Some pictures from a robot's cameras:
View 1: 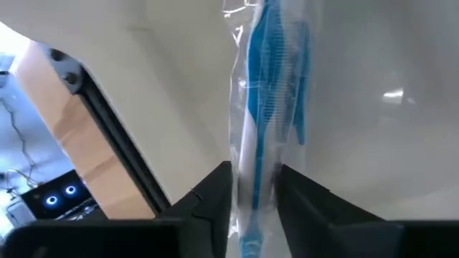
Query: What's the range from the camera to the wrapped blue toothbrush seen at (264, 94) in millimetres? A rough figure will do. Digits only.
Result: 84
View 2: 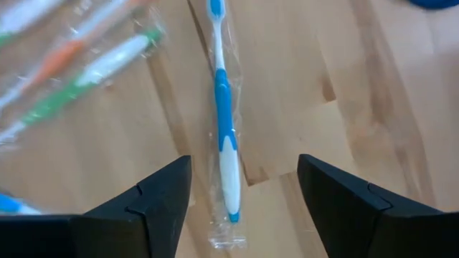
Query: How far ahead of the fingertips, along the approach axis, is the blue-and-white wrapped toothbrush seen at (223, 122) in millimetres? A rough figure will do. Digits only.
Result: 70
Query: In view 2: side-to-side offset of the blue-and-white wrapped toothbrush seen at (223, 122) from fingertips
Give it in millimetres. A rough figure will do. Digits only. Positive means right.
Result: -14
